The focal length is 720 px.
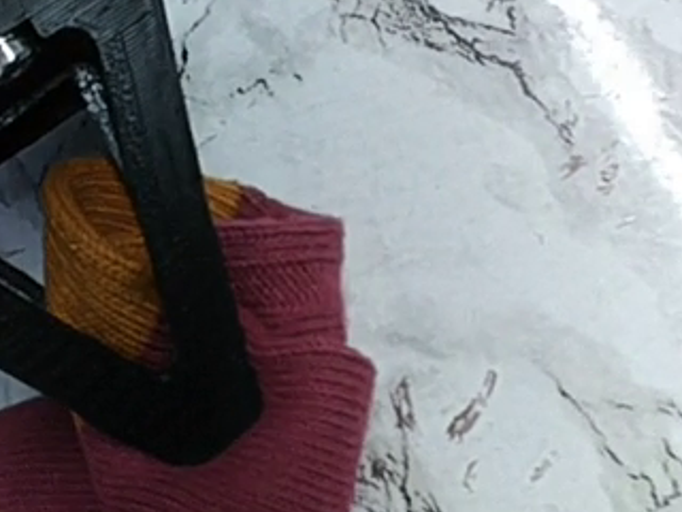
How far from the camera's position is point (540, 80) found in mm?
123

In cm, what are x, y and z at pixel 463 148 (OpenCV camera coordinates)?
(2.1, -1.9, 12.4)

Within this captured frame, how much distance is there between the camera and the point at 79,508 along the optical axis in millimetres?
107

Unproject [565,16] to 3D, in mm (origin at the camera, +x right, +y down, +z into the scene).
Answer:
(42, -44, 124)

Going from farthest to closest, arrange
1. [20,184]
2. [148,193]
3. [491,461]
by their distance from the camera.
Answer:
[20,184], [491,461], [148,193]

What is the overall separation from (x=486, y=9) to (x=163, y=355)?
8.5 centimetres

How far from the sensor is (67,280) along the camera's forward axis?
0.319 ft

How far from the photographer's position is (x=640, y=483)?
105 millimetres

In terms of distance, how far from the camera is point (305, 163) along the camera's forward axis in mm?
130

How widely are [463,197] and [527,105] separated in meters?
0.020

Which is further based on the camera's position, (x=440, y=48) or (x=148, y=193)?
(x=440, y=48)

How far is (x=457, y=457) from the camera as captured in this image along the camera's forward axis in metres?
0.113

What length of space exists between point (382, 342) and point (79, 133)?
0.257ft

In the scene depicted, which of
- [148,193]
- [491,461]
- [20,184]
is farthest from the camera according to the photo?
[20,184]

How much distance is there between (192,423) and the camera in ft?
0.332

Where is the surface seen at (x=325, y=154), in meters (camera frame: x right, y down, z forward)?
(-0.003, -0.018, 0.130)

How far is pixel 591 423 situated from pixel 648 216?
0.035m

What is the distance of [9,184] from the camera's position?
0.148 m

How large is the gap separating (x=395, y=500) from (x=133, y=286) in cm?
5.5

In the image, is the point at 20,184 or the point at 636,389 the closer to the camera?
the point at 636,389

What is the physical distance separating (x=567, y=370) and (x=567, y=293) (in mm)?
12

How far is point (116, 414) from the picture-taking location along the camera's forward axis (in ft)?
0.317

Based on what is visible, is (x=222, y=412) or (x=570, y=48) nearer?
(x=222, y=412)
